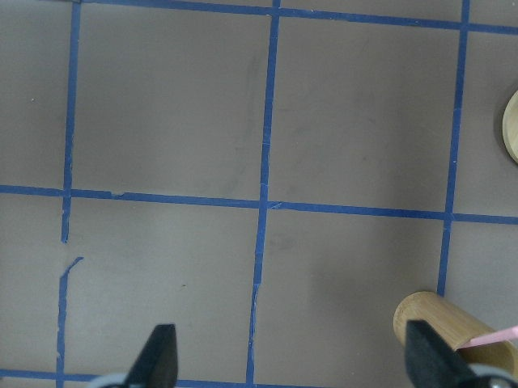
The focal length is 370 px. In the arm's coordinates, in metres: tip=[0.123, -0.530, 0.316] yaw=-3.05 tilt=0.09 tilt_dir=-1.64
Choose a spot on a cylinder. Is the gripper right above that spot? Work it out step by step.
Cylinder: pixel (457, 326)
Spot straight below the gripper: (267, 240)
Offset right in the picture ≈ 0.189 m
Offset up in the picture ≈ -0.081 m
Picture right, in the arm's axes = (cos(yaw), sin(yaw)) = (cos(-3.05), sin(-3.05)) = (-0.996, -0.091)
Picture up, in the arm's axes = (-sin(yaw), cos(yaw)) = (0.091, -0.996)
Move = offset right · picture right + offset up · picture up = 0.189 · (-0.996, -0.091) + (-0.081) · (0.091, -0.996) = (-0.196, 0.063) m
New position = tip + move = (0.123, -0.530) + (-0.196, 0.063) = (-0.073, -0.467) m
Distance to move = √((-0.196)² + 0.063²) = 0.206 m
Lined up (within 0.02 m)? 0.206 ≥ 0.02, so no
